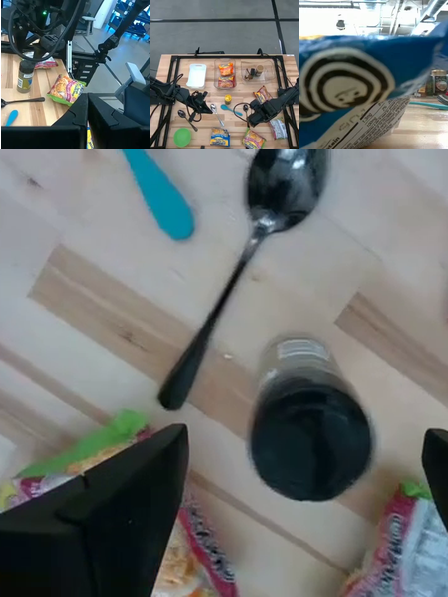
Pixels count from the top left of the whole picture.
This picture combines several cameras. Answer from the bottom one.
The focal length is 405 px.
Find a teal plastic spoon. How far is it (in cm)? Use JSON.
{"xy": [157, 195], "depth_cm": 20.9}
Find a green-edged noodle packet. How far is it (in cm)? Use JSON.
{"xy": [104, 441], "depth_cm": 22.3}
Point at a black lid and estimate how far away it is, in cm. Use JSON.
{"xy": [308, 425], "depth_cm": 13.6}
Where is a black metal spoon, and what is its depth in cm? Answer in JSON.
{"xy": [244, 260], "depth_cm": 22.3}
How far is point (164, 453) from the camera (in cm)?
8.8
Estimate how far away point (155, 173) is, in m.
0.21
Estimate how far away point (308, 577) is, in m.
0.28
